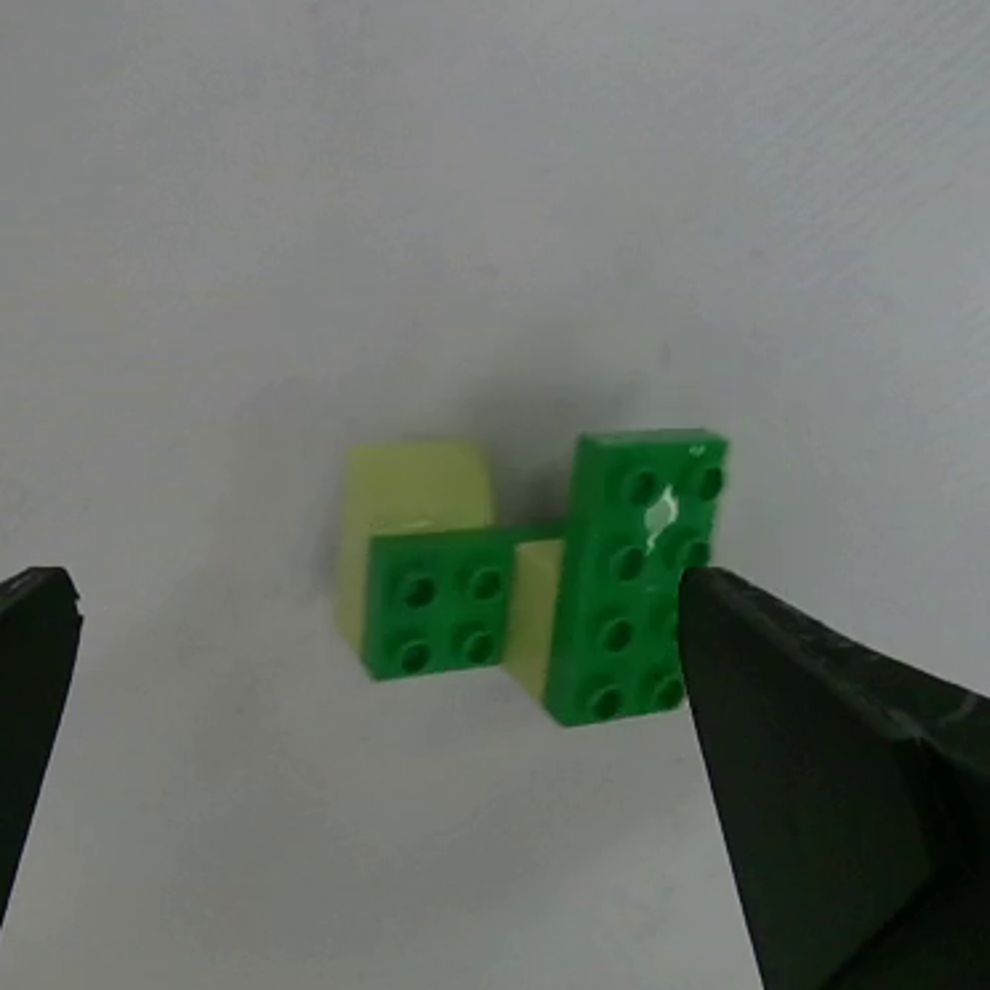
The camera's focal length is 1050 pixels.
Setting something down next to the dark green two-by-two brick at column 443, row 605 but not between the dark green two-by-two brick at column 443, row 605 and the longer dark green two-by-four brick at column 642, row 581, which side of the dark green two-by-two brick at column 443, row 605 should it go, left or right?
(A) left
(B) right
A
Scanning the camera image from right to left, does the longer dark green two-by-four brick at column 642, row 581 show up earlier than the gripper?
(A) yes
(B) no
A
